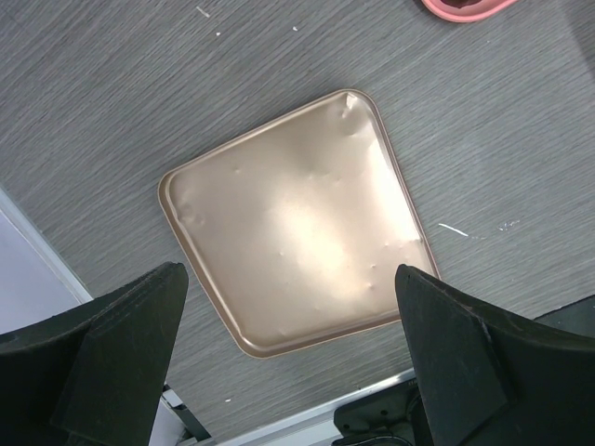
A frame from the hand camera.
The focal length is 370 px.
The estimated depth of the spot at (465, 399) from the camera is 8.9 centimeters.
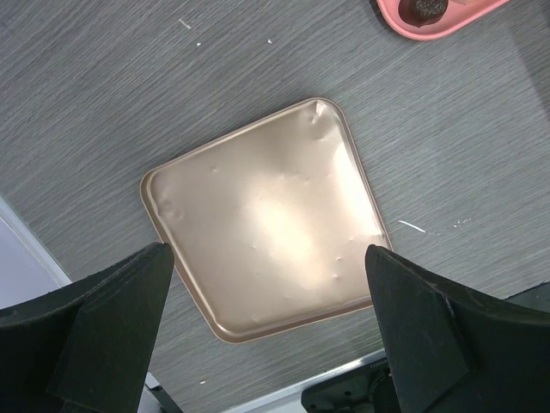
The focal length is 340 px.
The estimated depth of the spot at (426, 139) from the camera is 26.1 centimeters.
